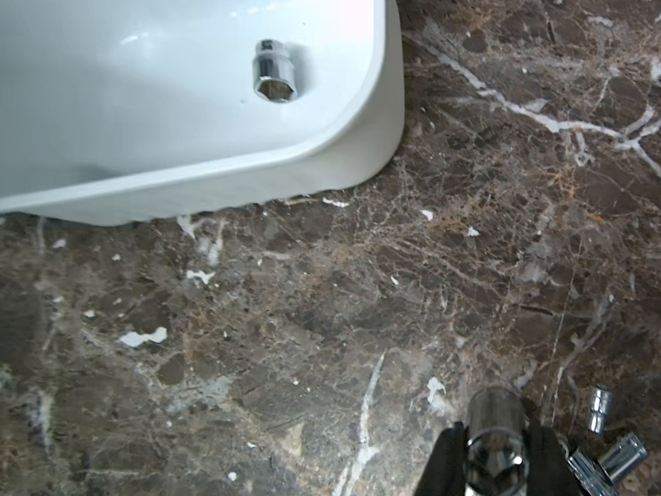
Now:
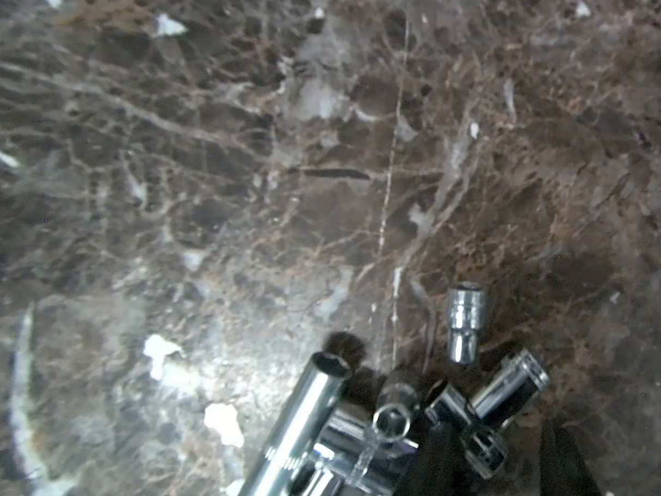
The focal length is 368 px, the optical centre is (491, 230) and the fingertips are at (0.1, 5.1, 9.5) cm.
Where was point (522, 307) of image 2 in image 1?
[632, 407]
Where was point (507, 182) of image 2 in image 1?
[627, 329]
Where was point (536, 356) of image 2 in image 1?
[640, 440]
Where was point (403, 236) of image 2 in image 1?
[566, 349]
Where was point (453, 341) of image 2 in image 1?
[591, 418]
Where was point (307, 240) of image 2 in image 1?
[516, 342]
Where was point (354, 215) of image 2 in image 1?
[542, 333]
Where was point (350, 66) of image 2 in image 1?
[550, 258]
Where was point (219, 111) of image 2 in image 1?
[486, 271]
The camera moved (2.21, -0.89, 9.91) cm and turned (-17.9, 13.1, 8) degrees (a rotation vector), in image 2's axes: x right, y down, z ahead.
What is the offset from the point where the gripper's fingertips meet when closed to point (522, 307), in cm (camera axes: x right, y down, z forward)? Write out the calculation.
Match in image 1: (632, 407)
Lens distortion: small, but non-square pixels can throw off triangulation
Depth ≈ 10.9 cm
Right of the camera ≈ 0.9 cm
Down from the camera ≈ 2.1 cm
From the fingertips = (right, down, depth) − fingertips = (0.9, 2.1, 10.9) − (0.1, 5.1, 9.5) = (0.8, -3.0, 1.4) cm
Between the fingers? no
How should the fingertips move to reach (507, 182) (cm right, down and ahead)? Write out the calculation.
Match in image 1: (627, 329)
Lens distortion: small
Without the rotation = (627, 329) rotated by (17.9, -13.1, -8) degrees = (538, 197)
Disparity in x = 538 − 507 = 31 px
Pixels from centre = 538 − 491 = 47 px
Depth = (focal length × move right − pixels from centre × move ahead) ÷ disparity = (368 × 2.21 − 47 × 9.91) ÷ 31 = (813.28 − 465.77) ÷ 31 = 347.51 ÷ 31 = 11.2 cm
Right of the camera = (x − centre x) × depth ÷ focal length = (507 − 491) × 11.2 ÷ 368 = 0.5 cm
Down from the camera = (y − centre y) × depth ÷ focal length = (182 − 230) × 11.2 ÷ 368 = -1.5 cm
From the fingertips = (right, down, depth) − fingertips = (0.5, -1.5, 11.2) − (0.1, 5.1, 9.5) = (0.4, -6.6, 1.7) cm
Between the fingers? no
